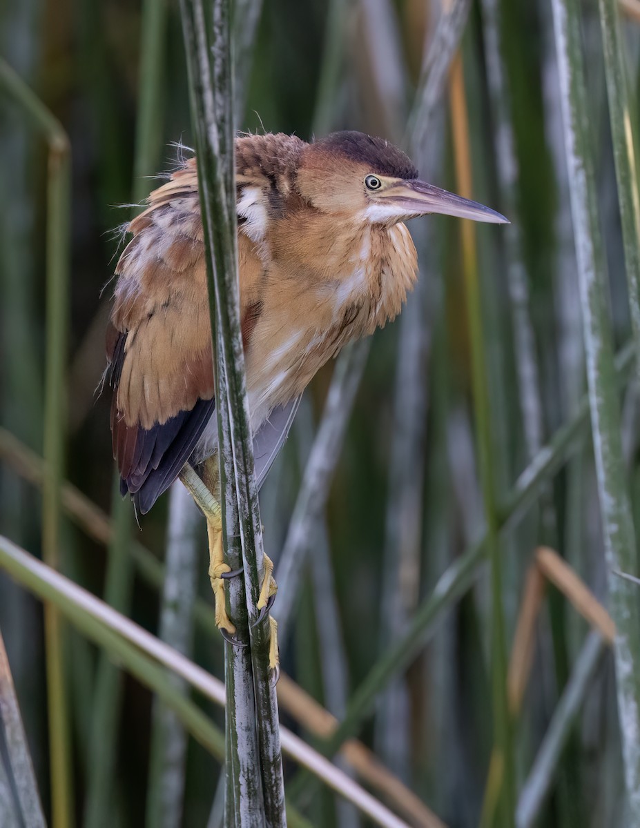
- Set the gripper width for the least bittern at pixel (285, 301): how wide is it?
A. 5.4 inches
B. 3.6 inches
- B.
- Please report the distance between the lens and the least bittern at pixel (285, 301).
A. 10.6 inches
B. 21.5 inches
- B.
